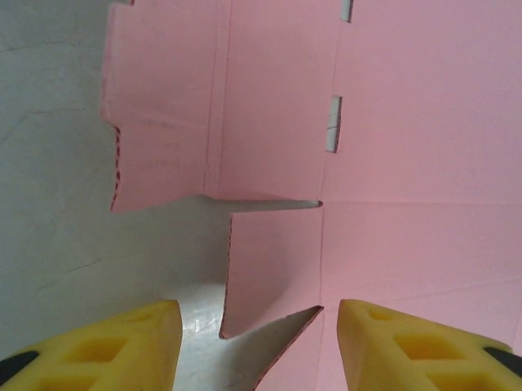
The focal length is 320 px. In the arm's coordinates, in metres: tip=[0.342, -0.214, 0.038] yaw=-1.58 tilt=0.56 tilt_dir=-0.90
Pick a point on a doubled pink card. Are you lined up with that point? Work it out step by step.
Doubled pink card: pixel (381, 116)
Spot straight below the gripper: (238, 298)
Offset right in the image ≈ 0.060 m
Offset up in the image ≈ 0.062 m
Image right, in the arm's axes = (cos(yaw), sin(yaw)) = (cos(-1.58), sin(-1.58)) = (-0.009, -1.000)
Image up, in the arm's axes = (-sin(yaw), cos(yaw)) = (1.000, -0.009)
Move = offset right × image right + offset up × image up = 0.060 × (-0.009, -1.000) + 0.062 × (1.000, -0.009) = (0.061, -0.061) m
Target = tip + move = (0.342, -0.214) + (0.061, -0.061) = (0.403, -0.275) m
Length of the move = √(0.061² + (-0.061)²) = 0.086 m
Lined up (within 0.02 m)? 0.086 ≥ 0.02, so no
